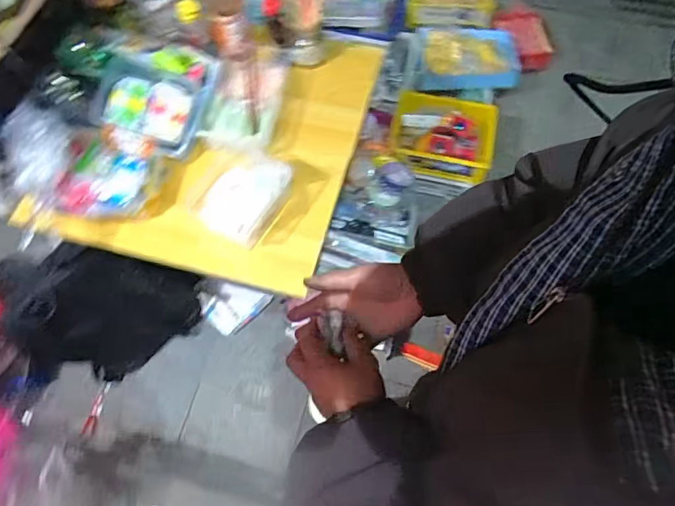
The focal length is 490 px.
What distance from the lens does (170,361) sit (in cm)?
133.8

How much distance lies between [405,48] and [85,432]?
138.2 cm

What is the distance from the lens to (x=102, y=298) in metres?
1.256

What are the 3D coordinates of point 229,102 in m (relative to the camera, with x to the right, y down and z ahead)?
(-0.211, -0.296, 0.957)

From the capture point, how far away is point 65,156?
2.831ft

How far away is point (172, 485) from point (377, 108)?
1146 millimetres

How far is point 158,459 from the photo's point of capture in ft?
3.862

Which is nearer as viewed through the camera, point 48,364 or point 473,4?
point 48,364

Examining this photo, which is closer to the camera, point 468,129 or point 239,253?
point 239,253

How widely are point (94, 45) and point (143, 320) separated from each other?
0.691m

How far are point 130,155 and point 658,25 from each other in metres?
1.771

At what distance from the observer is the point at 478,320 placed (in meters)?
0.316

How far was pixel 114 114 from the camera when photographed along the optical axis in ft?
2.881

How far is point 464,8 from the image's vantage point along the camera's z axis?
1.651m

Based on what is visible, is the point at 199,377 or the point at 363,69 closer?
the point at 363,69

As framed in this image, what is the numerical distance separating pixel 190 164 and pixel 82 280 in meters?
0.503

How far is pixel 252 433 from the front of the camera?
4.339 ft

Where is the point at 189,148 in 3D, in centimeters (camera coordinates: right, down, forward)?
(-28.4, -20.1, 93.5)

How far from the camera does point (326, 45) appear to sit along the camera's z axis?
1.013 m

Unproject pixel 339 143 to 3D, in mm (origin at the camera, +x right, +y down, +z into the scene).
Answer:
(4, -221, 978)

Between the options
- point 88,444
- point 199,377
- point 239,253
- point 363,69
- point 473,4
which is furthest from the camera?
point 473,4

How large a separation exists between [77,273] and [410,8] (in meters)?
1.315

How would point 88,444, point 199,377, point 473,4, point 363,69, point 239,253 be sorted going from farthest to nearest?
point 473,4 > point 199,377 > point 88,444 > point 363,69 > point 239,253
